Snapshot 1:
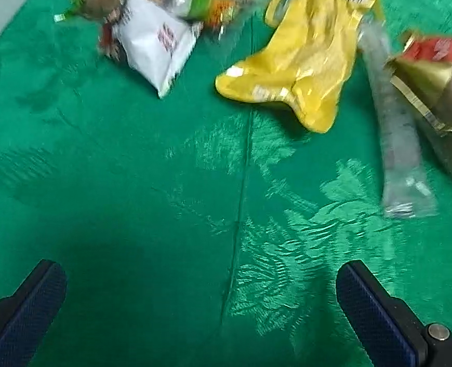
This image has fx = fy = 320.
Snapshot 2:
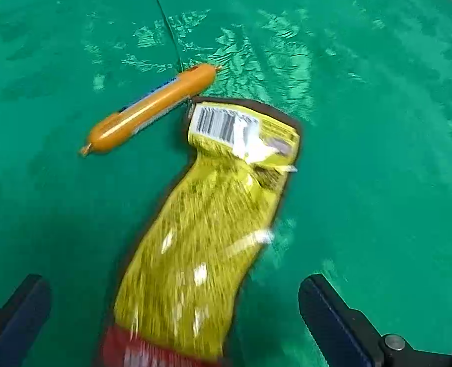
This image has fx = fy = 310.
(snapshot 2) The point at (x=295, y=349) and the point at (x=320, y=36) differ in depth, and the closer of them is the point at (x=295, y=349).
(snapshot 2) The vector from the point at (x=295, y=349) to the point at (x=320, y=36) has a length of 0.239 m.
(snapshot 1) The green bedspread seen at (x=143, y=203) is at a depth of 0.134 m.
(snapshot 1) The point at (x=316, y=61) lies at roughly 0.156 m from the camera.
